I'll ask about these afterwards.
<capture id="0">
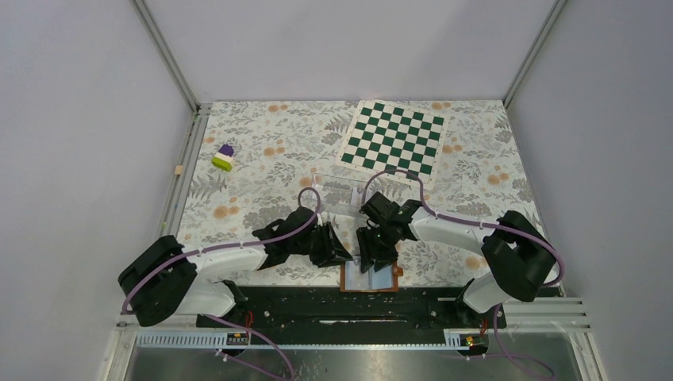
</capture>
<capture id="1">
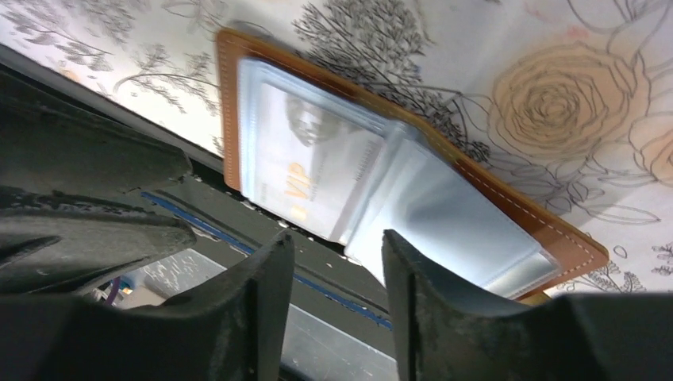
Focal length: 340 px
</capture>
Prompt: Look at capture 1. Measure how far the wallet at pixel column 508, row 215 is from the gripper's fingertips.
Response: ~6.8 centimetres

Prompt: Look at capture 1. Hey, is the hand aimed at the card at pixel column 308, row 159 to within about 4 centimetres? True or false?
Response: true

